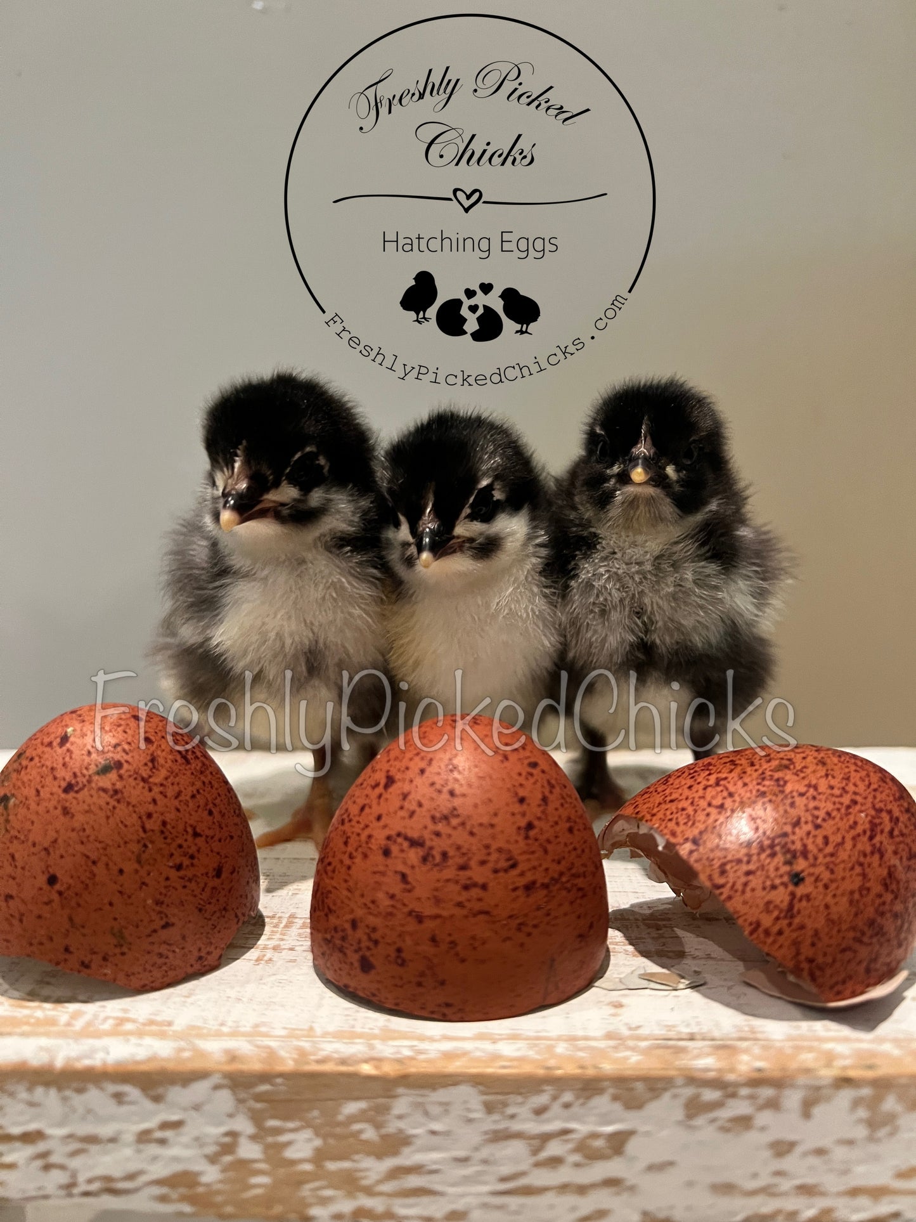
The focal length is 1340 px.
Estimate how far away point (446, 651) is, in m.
0.258
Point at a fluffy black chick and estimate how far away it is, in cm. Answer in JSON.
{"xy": [279, 582], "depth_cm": 25.2}
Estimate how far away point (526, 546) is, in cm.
25.6
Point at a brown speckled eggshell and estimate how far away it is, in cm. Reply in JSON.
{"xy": [461, 880], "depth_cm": 19.9}
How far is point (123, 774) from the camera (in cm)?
20.9
